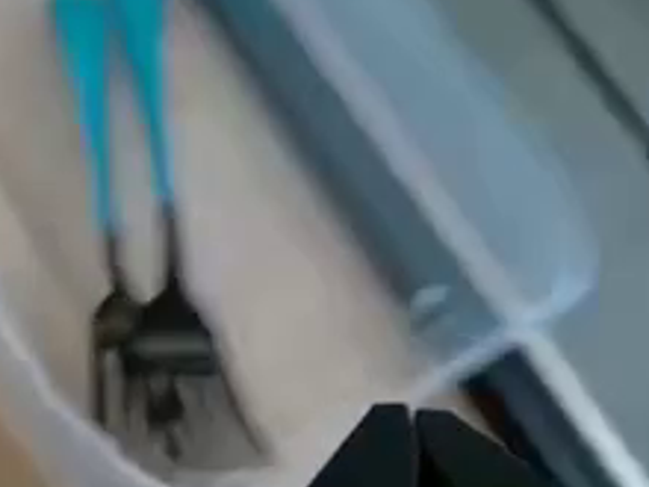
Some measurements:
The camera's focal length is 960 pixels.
real distance the surface at column 544, row 122 to the surface at column 160, row 299 (centimeters): 161.3
dist the surface at column 597, row 149 to the surface at column 7, row 287 (centimeters): 167.1
depth reading for the surface at column 160, row 299 (centimeters): 26.7
the surface at column 597, row 149 depth (from camera) (centimeters): 181.4
distance from camera to the surface at column 376, row 314 (centimeters): 30.8
